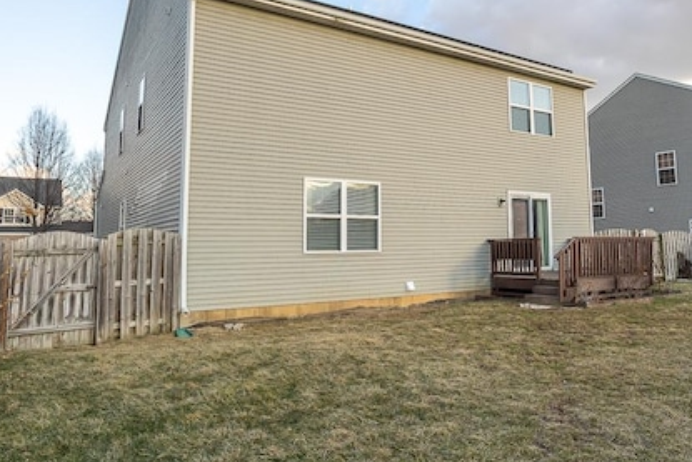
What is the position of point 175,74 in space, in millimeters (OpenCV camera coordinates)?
(-2981, -2809, 9125)

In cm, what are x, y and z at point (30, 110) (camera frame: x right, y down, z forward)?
(-1868, -733, 3192)

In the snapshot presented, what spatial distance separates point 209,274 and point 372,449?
5548 millimetres

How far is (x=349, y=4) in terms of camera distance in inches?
398

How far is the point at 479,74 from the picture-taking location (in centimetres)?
1132

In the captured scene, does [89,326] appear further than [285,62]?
No

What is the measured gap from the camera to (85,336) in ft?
24.1

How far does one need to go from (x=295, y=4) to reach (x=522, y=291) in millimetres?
7230

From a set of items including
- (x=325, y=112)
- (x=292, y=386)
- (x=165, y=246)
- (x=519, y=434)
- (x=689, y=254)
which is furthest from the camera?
(x=689, y=254)

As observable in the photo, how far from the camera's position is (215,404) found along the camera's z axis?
14.6 feet

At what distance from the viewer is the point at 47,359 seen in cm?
633

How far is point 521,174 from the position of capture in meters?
11.8

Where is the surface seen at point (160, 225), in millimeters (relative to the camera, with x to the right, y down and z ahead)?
(-3344, -130, 9701)

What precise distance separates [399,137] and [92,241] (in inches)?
226

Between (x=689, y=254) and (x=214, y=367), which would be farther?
(x=689, y=254)

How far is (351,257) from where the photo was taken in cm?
961

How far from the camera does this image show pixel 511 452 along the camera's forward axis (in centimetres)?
321

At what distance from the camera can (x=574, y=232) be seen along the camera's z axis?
497 inches

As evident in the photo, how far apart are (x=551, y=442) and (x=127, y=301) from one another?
20.2ft

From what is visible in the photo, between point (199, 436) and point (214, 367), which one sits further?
point (214, 367)

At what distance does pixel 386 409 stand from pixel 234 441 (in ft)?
3.83

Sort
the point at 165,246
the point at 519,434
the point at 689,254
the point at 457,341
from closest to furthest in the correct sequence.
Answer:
the point at 519,434, the point at 457,341, the point at 165,246, the point at 689,254

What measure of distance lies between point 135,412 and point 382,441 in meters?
2.07
